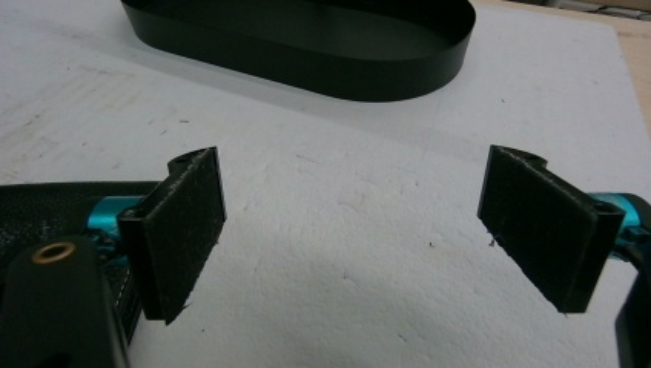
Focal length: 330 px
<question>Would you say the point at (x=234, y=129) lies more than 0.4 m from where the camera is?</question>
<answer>no</answer>
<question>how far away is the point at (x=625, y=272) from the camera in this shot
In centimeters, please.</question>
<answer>14.2 cm</answer>
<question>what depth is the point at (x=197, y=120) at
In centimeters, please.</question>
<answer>20.7 cm</answer>
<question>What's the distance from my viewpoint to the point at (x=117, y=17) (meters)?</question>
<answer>0.301 m</answer>
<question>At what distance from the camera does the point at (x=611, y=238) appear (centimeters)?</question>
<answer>6.8 cm</answer>
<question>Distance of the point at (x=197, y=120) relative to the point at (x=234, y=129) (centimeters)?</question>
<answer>2.6 cm</answer>
